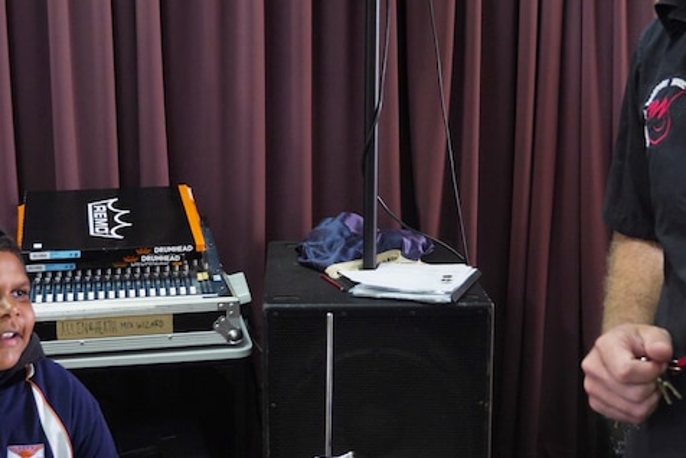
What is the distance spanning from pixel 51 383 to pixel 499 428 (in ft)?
4.48

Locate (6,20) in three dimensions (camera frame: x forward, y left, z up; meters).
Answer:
(2.43, 0.77, 0.48)

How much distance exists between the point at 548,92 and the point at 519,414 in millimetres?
834

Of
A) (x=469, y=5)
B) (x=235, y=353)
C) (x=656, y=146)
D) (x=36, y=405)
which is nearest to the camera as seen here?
(x=656, y=146)

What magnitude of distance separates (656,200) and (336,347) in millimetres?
1046

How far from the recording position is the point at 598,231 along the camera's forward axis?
270 centimetres

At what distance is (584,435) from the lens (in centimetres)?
287

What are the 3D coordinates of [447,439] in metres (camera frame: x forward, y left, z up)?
(2.17, -0.21, -0.42)

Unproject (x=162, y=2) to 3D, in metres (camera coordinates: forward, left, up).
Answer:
(2.52, 0.43, 0.54)

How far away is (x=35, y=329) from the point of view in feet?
6.87

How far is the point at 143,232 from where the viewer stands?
7.38 feet

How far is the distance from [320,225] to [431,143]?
0.39 meters

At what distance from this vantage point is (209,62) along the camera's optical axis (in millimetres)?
2521

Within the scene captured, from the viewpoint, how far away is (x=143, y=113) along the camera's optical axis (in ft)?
8.20

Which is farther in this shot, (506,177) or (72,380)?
(506,177)

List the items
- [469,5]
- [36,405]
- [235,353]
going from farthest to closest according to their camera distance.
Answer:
[469,5] → [235,353] → [36,405]

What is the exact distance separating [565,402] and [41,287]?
4.57 ft

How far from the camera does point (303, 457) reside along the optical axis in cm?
216

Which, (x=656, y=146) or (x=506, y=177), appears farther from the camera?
(x=506, y=177)

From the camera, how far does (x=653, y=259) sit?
4.11 ft

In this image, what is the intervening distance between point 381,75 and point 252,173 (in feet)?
1.28

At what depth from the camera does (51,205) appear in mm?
2334
